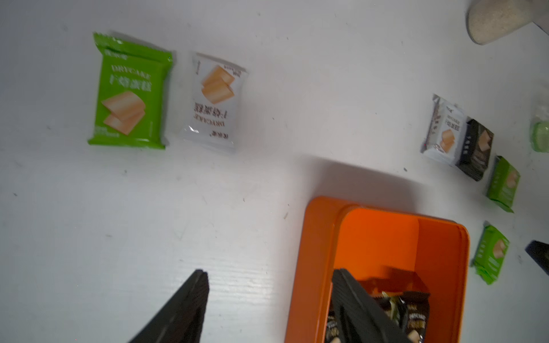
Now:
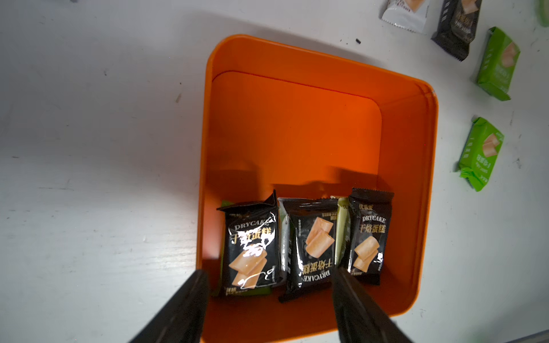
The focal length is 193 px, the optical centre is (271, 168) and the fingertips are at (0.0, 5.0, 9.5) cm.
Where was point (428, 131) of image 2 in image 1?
[461, 256]
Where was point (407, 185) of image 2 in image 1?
[442, 292]
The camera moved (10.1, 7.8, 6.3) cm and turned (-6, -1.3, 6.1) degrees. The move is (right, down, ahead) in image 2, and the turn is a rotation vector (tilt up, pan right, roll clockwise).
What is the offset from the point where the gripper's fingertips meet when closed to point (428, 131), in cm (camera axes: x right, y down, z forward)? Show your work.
Same point in image 1: (461, 256)
Lens distortion: small, but non-square pixels can throw off triangulation
Estimated depth: about 16.3 cm
Right of the camera: about 13.3 cm
Down from the camera: about -2.9 cm
Offset = (right, down, depth) - fingertips = (13.3, -2.9, 16.3) - (0.0, 5.0, 9.5) = (13.3, -7.9, 6.8) cm
Would the fingertips close on that exact spot? no
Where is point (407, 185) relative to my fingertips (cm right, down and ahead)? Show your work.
Same point in image 1: (442, 292)
Lens distortion: small, but non-square pixels can throw off triangulation
Estimated depth: about 18.0 cm
Right of the camera = (x - centre x) * depth / focal length = (407 - 271) * 18.0 / 193 = 12.7 cm
Down from the camera = (y - centre y) * depth / focal length = (185 - 168) * 18.0 / 193 = 1.6 cm
Offset = (right, down, depth) - fingertips = (12.7, 1.6, 18.0) - (0.0, 5.0, 9.5) = (12.7, -3.4, 8.5) cm
Would the fingertips close on that exact spot? no
